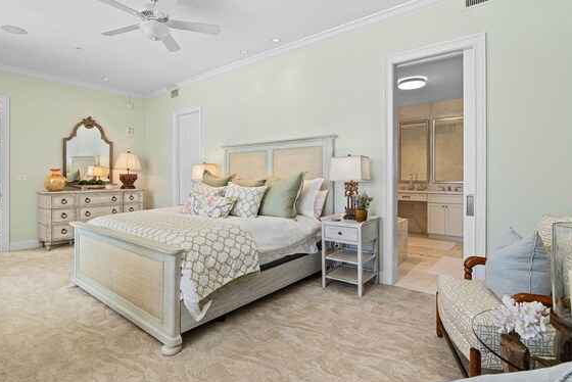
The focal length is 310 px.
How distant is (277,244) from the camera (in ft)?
9.35

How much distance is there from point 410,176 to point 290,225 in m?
4.32

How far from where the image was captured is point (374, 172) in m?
3.46

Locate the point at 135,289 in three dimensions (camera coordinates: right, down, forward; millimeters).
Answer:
(-1155, 753, 2350)

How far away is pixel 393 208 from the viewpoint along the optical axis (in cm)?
338

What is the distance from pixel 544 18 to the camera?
262 centimetres

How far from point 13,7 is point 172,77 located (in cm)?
238

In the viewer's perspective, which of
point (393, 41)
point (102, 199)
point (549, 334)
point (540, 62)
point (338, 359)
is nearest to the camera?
point (549, 334)

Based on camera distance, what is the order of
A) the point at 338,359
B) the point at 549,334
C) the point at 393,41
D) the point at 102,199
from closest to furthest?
1. the point at 549,334
2. the point at 338,359
3. the point at 393,41
4. the point at 102,199

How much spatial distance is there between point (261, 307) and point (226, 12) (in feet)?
9.66

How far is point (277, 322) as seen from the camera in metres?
2.47

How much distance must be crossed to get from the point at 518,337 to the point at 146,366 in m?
1.92

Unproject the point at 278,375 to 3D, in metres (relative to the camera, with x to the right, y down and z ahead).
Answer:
(-0.05, 1.07, 1.83)

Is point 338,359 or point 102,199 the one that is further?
point 102,199

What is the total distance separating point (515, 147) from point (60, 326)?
3973 mm

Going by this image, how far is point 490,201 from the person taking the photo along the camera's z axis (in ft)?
9.40

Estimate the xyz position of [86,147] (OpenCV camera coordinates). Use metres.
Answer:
(-3.67, -0.80, 5.56)

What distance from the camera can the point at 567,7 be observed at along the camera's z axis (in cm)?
254

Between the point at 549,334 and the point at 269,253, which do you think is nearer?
the point at 549,334

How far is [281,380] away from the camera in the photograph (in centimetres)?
178

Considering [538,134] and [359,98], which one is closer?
[538,134]

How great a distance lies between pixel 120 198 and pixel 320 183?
3888 millimetres

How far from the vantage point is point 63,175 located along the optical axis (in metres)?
5.28
